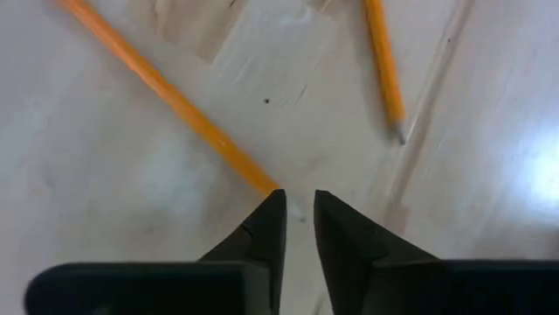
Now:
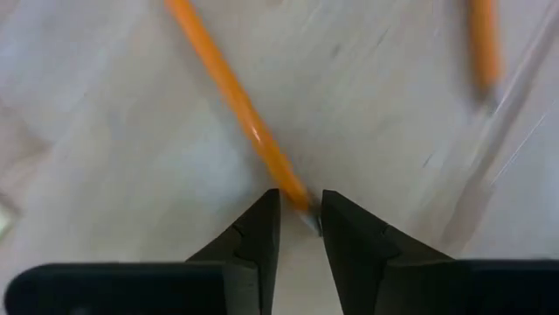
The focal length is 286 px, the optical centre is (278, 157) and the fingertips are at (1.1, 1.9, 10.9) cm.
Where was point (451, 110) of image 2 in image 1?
[369, 147]
